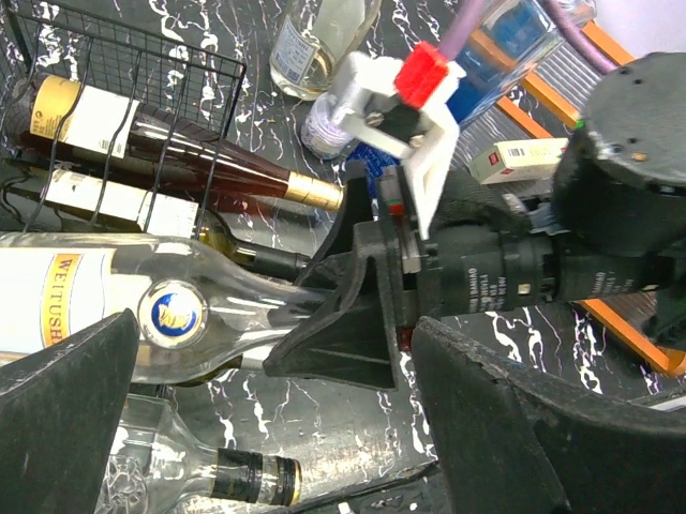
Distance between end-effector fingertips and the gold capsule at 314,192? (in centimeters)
My estimate: 33.9cm.

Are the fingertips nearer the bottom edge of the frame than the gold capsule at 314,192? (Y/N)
Y.

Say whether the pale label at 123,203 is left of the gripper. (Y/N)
Y

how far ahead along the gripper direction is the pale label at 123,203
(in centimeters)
Approx. 20.3cm.

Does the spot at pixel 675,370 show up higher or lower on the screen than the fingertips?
The spot at pixel 675,370 is lower in the 2D image.

